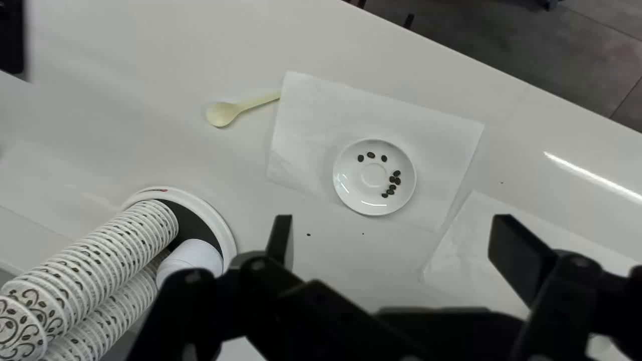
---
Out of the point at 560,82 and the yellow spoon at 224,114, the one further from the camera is the point at 560,82.
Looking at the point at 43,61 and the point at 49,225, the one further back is the point at 49,225.
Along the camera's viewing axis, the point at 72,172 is 68.6 centimetres out.
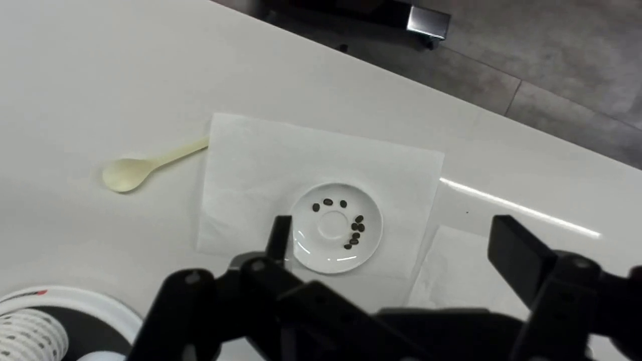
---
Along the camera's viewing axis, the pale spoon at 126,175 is 42.0 centimetres out.
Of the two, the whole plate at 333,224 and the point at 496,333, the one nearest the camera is the point at 496,333.
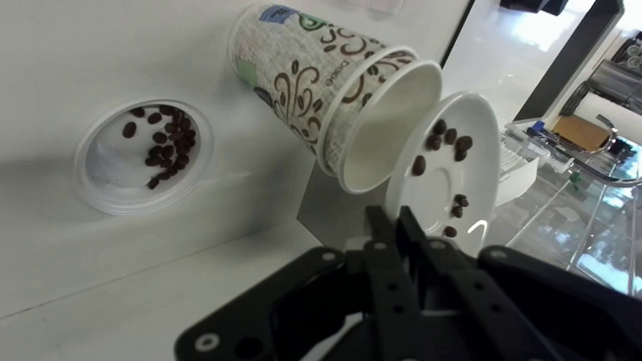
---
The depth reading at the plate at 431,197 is 20.5 centimetres.
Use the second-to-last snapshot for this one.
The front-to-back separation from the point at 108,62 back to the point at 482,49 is 82.9 centimetres.
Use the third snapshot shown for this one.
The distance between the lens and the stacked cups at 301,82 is 20.8 centimetres.
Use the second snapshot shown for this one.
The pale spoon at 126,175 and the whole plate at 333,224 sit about 24.7 centimetres from each other.
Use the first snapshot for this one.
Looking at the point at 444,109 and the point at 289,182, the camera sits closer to the point at 444,109.
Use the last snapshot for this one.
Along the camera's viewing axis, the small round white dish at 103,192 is 24.9 centimetres out.
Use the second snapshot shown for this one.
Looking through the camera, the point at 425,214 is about 46.4 centimetres away.
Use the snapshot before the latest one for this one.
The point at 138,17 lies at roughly 38.0 centimetres from the camera.
